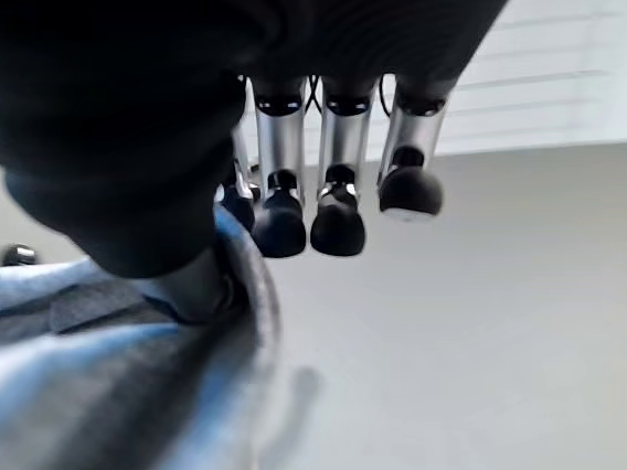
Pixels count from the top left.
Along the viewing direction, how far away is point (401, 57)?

7.6 cm

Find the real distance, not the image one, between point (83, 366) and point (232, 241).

5.8 cm

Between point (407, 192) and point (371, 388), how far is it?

33.7 cm

